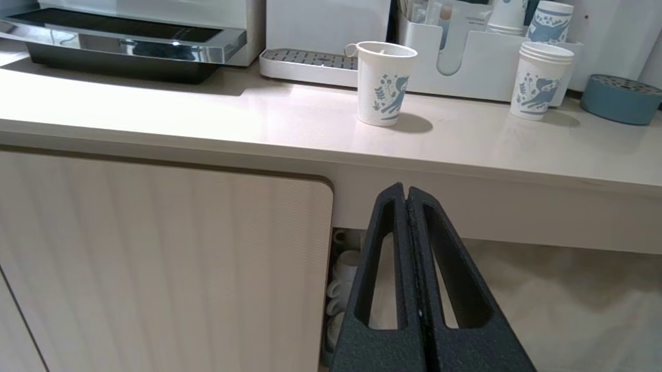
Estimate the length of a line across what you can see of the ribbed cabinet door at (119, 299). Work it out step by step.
Actual size ≈ 40.4 cm
Endpoints: (12, 290), (320, 318)
Size in the image = sqrt((320 - 12)^2 + (318 - 290)^2) = 309 px
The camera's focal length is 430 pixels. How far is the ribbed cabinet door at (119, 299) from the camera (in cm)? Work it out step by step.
Depth = focal length * actual size / size in the image = 430 * 40.4 / 309 = 56.2 cm
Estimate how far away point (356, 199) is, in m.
0.516
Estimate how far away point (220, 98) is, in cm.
56.4
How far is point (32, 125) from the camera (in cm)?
44.4
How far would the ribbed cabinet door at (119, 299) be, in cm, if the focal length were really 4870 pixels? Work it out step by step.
Depth = focal length * actual size / size in the image = 4870 * 40.4 / 309 = 636.7 cm
